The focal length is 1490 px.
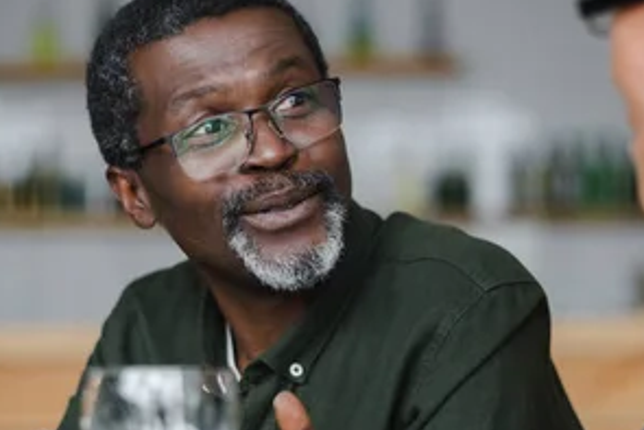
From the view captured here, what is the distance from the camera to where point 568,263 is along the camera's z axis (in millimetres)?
5748

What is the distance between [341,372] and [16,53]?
4550mm

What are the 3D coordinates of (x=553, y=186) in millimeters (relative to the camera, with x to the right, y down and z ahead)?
(881, -108, 5676)

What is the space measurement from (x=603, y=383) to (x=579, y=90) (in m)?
2.27

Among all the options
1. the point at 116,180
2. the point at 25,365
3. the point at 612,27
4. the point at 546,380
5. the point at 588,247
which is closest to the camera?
the point at 612,27

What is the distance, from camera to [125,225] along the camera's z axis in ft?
18.6

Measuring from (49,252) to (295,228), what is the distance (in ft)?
14.6

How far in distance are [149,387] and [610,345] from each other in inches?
115

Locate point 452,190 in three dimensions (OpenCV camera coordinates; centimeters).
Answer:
(50, -9, 568)

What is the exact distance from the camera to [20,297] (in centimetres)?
595

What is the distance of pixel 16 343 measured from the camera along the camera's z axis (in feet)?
12.5

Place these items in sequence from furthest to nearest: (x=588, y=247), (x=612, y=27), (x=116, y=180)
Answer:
1. (x=588, y=247)
2. (x=116, y=180)
3. (x=612, y=27)

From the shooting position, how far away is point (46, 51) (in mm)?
5772

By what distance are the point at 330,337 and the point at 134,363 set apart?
0.27 meters

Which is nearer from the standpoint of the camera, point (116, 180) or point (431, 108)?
point (116, 180)

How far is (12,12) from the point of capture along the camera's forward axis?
5.90m

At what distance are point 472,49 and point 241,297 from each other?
422 centimetres

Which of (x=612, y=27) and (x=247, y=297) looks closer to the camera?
(x=612, y=27)

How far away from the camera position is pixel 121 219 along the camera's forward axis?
18.4 ft

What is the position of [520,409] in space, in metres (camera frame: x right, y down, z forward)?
(0.19, 0.19, 1.45)

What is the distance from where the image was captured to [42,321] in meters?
5.98

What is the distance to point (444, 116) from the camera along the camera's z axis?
5783 millimetres

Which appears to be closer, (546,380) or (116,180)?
(546,380)
